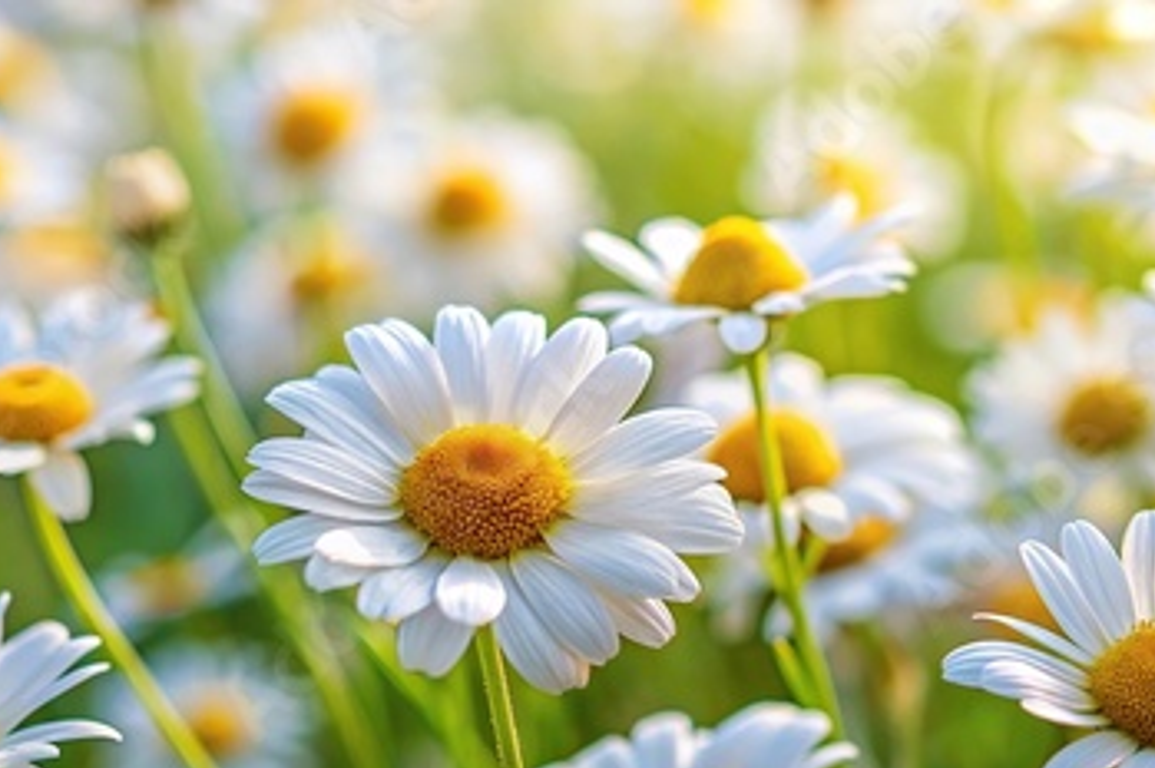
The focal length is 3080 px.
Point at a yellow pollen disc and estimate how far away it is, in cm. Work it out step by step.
Pixel: (484, 491)
Opposite edges: (402, 494), (570, 484)
Apparent span = √((570 − 402)² + (494 − 484)²) = 168 px
Real span ≈ 1.6 cm
Depth = focal length × real span ÷ apparent span = 3080 × 1.6 ÷ 168 = 29.3 cm
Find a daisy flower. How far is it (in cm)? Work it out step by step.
Pixel: (498, 488)
Opposite edges: (266, 441), (736, 541)
Apparent span = √((736 − 266)² + (541 − 441)²) = 481 px
Real span ≈ 4.4 cm
Depth = focal length × real span ÷ apparent span = 3080 × 4.4 ÷ 481 = 28.2 cm
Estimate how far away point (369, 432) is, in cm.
28.9
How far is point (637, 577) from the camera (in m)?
0.274
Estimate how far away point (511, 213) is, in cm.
49.2
